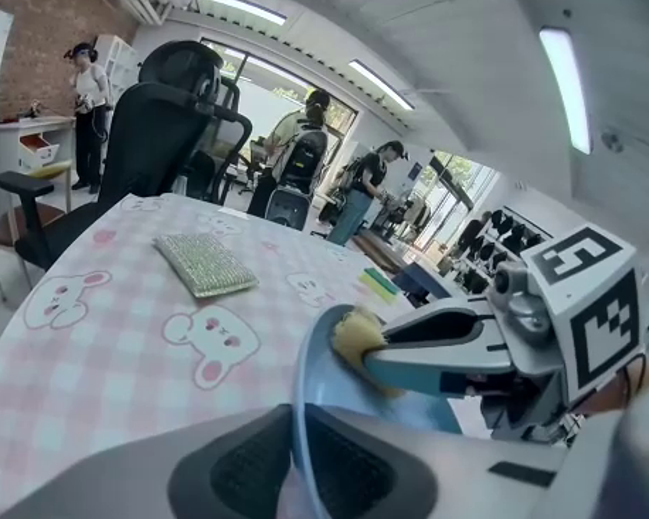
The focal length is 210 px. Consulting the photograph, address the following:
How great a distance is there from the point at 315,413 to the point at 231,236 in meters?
0.328

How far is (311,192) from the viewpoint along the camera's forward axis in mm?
1560

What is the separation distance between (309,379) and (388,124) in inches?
221.18

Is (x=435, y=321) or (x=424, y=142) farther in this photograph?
(x=424, y=142)

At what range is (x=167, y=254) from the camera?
208 mm

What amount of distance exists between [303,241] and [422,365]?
16.21 inches

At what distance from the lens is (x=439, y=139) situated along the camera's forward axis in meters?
3.991

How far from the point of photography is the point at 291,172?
1.422m

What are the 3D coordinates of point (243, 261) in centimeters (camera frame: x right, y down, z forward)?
(-11.8, 0.1, 29.7)

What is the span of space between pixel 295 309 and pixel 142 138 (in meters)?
0.574

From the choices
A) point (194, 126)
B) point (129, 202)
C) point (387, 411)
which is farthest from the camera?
point (194, 126)

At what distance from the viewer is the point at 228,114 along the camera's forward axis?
846 mm

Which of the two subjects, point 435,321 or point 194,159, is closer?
point 435,321

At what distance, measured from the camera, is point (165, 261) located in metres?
0.210

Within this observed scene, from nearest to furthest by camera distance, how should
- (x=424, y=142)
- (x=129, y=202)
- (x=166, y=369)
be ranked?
(x=166, y=369) → (x=129, y=202) → (x=424, y=142)

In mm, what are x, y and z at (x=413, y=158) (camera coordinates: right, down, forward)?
(2115, -2423, 4899)

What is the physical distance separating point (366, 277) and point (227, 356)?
0.371 metres

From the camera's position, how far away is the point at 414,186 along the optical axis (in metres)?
5.066

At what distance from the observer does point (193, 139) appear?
27.54 inches

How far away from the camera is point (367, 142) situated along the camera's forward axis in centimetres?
455.7

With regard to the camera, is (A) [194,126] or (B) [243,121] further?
(B) [243,121]

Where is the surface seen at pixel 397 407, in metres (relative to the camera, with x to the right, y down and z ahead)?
(0.066, 0.121, 0.151)

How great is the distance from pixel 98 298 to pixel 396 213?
508.6 cm
